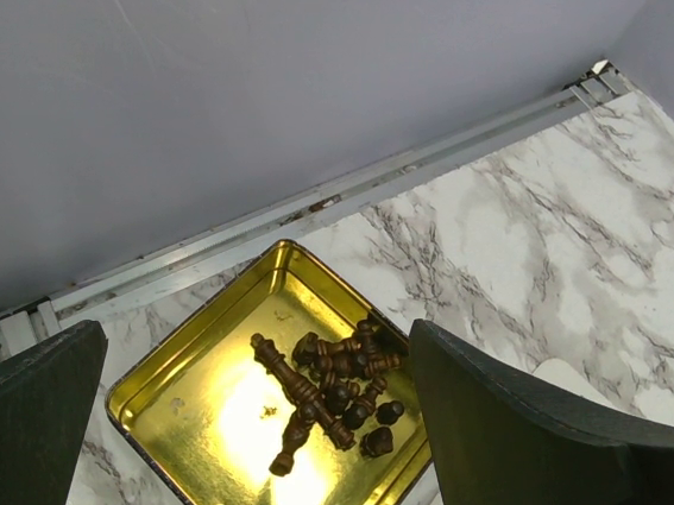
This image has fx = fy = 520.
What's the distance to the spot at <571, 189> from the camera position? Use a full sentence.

The distance from the camera to the spot at <571, 189> is 51.4 cm.

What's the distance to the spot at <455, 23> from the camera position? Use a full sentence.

The distance from the camera to the spot at <455, 23> is 41.1 cm.

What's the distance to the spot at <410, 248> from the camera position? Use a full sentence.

The distance from the camera to the spot at <410, 248> is 44.7 cm.

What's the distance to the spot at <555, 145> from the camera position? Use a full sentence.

The distance from the camera to the spot at <555, 145> is 53.8 cm.

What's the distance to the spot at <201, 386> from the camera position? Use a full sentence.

The distance from the camera to the spot at <201, 386> is 35.3 cm.

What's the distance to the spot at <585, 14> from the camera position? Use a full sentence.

The distance from the camera to the spot at <585, 14> is 52.3 cm.

